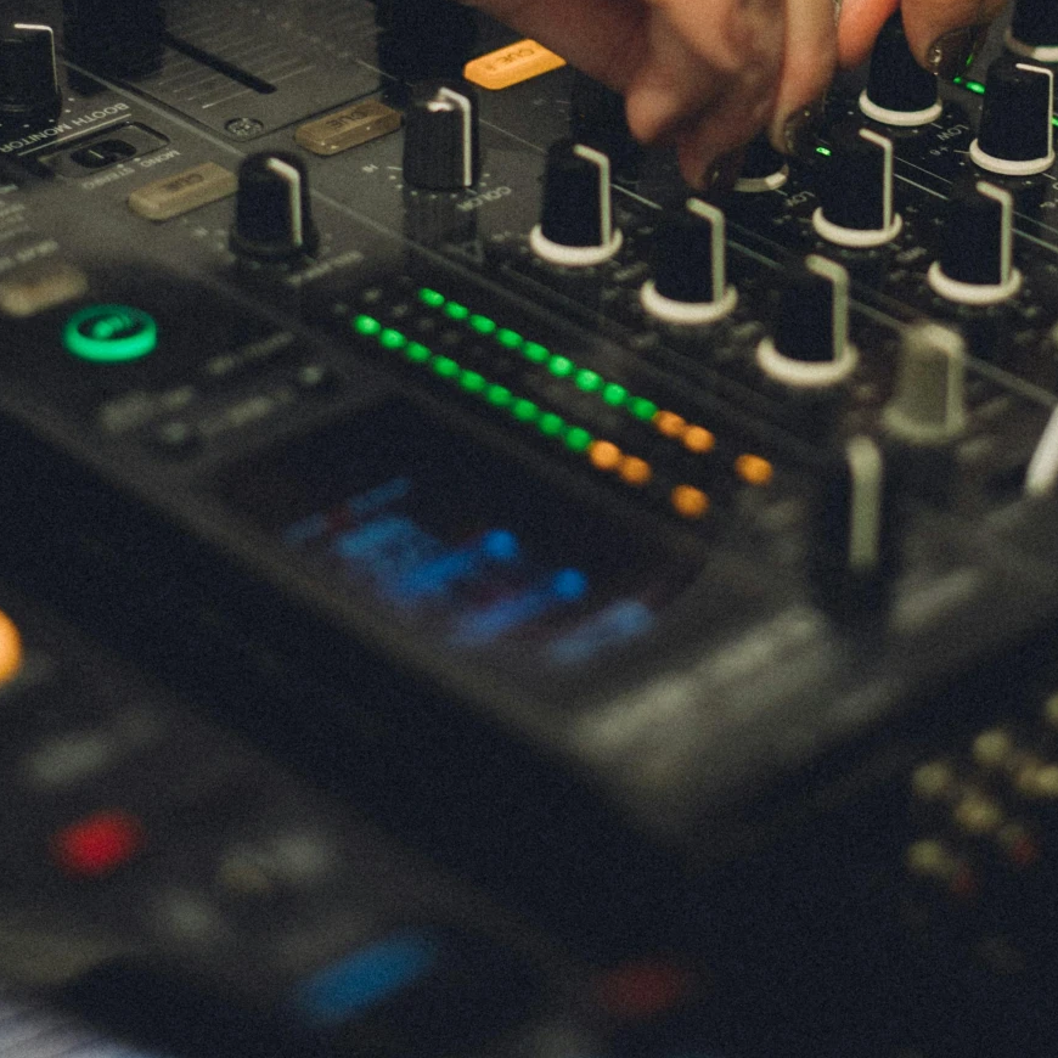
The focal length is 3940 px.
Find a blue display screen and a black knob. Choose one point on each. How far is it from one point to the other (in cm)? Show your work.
Blue display screen: at (468, 549), depth ≈ 60.3 cm
Black knob: at (856, 528), depth ≈ 59.5 cm
Offset in the image plane ≈ 5.9 cm
Depth offset = 60.3 - 59.5 = 0.8 cm
Distance = sqrt(offset in the image plane^2 + depth offset^2) = sqrt(5.9^2 + 0.8^2) = 6.0 cm
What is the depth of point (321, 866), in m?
0.55
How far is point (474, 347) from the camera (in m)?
0.65
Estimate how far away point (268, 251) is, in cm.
66.6
